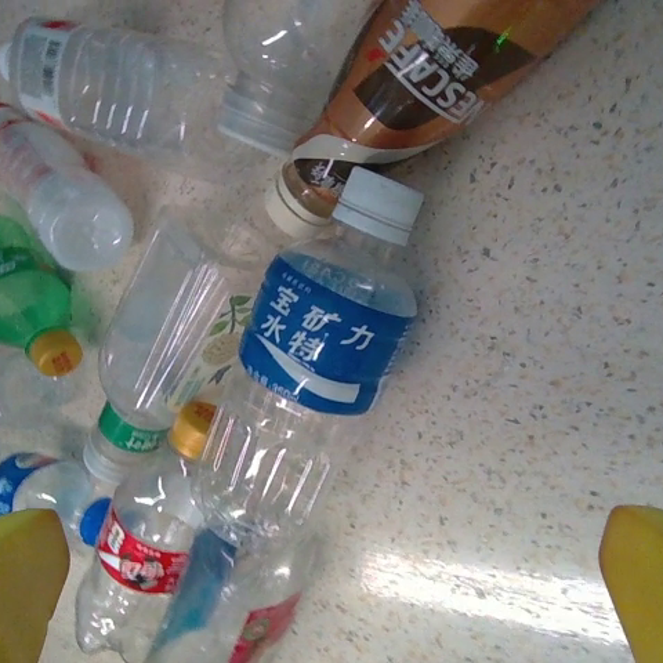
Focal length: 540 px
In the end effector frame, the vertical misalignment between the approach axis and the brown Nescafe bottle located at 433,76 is 7.1cm up.
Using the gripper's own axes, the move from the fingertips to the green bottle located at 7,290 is 21.3cm to the left, 5.8cm down and 26.4cm forward.
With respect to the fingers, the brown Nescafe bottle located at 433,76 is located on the right.
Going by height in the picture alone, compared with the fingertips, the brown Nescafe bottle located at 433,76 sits higher.
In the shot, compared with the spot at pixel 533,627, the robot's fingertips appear higher.
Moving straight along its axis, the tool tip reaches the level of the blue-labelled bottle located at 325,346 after 10.5cm.
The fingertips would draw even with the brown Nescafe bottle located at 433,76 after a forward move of 12.8cm.
